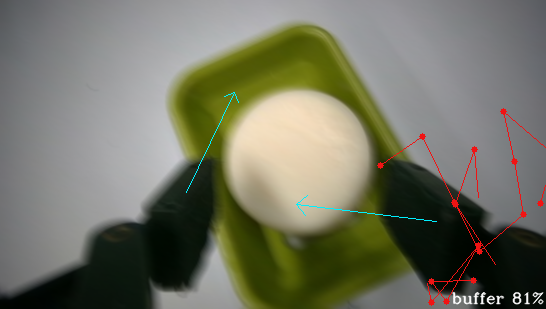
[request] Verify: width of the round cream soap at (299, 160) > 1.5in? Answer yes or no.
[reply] yes
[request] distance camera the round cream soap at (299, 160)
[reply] about 4.4in
